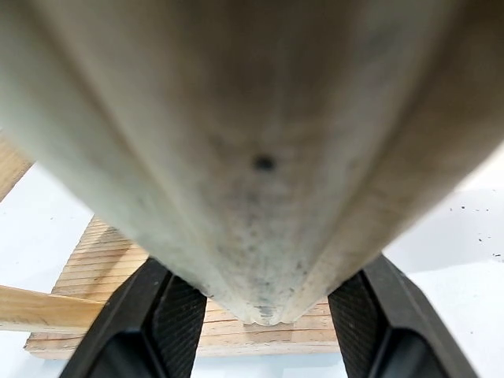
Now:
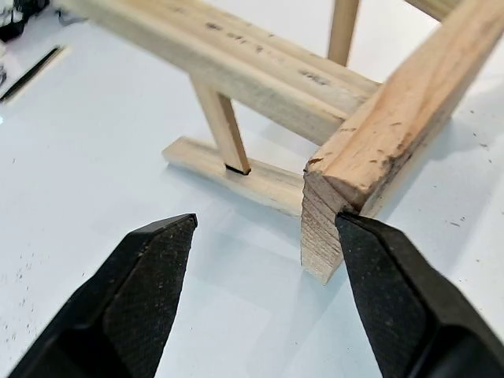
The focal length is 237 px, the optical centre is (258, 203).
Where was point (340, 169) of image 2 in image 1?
moved
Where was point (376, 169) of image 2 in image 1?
moved
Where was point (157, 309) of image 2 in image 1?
on the gripper
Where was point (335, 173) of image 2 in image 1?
moved
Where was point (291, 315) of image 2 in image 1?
out of view
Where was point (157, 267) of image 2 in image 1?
on the gripper
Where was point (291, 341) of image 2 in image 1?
out of view
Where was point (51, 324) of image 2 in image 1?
on the gripper
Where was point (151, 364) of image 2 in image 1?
on the gripper
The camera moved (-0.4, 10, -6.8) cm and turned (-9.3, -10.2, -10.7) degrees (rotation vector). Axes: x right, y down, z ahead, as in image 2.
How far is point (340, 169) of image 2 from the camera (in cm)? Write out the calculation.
In image 1: it moved, so can't triangulate
Depth by eye ≈ 8.2 cm
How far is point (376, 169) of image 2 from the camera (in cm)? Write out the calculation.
In image 1: it moved, so can't triangulate
Depth by eye ≈ 8.1 cm
